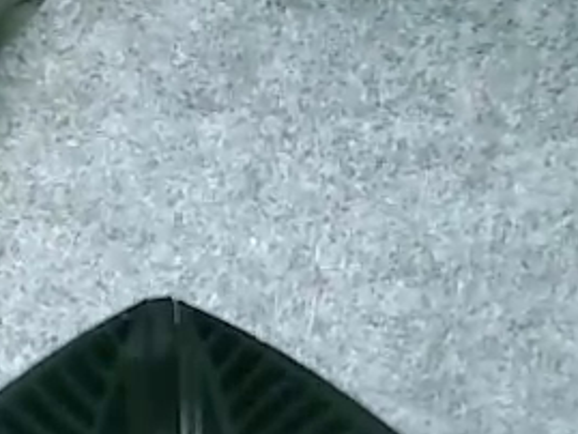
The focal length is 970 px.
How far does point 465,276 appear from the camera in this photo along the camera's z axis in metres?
0.223

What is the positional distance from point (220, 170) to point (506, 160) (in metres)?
0.062

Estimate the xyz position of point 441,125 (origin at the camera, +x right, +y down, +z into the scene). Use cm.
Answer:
(3.3, -2.0, 21.1)

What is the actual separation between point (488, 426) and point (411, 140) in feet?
0.241

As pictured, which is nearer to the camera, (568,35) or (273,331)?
(568,35)

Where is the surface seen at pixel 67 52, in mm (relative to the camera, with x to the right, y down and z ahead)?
(-48, -36, 206)

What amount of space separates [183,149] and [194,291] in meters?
0.034

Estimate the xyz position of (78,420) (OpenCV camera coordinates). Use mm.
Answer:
(-23, 22, 106)

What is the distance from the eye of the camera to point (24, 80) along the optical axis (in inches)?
8.20

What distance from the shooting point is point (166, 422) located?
121 mm

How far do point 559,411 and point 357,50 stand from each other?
0.098 meters

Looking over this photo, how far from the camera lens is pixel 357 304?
22.5cm

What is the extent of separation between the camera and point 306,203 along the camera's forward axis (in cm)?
21.7

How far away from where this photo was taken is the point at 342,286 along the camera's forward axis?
224 millimetres

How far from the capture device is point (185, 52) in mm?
206

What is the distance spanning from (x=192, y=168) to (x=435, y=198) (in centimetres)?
5.4

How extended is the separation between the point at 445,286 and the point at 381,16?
0.064 m

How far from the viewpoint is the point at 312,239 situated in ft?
0.723

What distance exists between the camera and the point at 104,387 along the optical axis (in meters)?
0.112
